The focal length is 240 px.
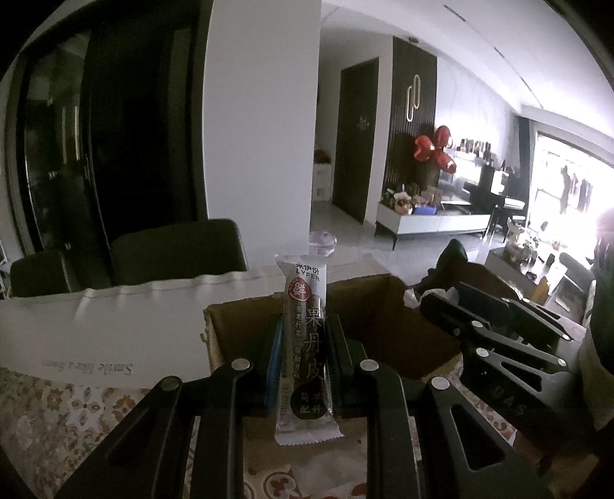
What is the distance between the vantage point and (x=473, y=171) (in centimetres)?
255.7

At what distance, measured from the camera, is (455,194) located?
8.652ft

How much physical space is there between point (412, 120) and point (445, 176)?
87.5cm

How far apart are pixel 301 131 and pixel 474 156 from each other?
278.2 centimetres

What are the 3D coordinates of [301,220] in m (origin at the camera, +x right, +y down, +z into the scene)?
(-0.018, -0.242, 1.416)

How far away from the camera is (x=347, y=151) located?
2924 millimetres

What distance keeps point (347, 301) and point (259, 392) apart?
23.4 cm

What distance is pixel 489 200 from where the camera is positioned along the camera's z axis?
2652 millimetres

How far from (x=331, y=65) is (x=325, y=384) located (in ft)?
13.132

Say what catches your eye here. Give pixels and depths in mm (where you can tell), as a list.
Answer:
- box (387, 322): 310 mm
- tablecloth (57, 422)

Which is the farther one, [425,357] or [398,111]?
[398,111]

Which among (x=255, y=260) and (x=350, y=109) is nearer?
(x=255, y=260)

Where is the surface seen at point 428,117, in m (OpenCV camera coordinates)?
(1.404, -1.616, 2.031)

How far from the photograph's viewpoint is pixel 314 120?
1122 millimetres

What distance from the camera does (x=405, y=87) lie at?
179.1 cm

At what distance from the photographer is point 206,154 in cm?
102.8

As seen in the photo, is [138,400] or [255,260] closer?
[138,400]

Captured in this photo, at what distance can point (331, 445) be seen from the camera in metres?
0.226
